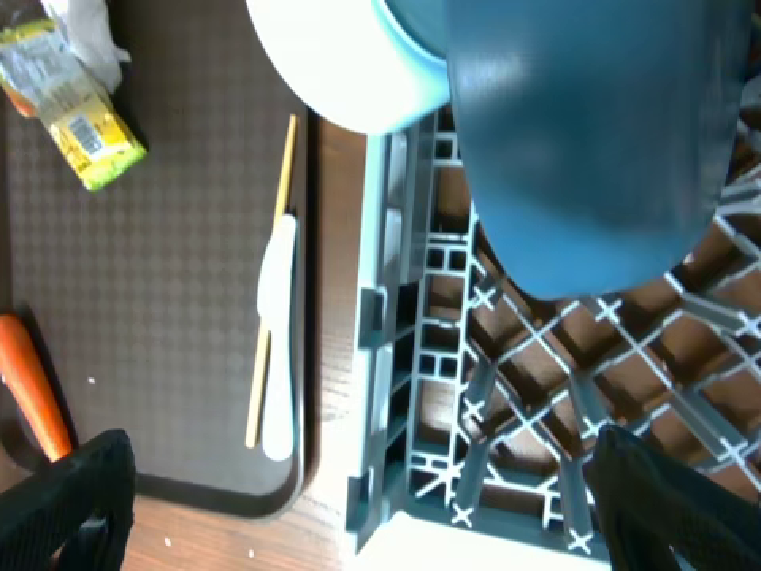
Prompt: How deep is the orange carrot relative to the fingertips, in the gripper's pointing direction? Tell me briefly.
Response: Roughly 29.5 cm ahead of the tips.

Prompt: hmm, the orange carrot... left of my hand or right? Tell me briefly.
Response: Left, judging by the image.

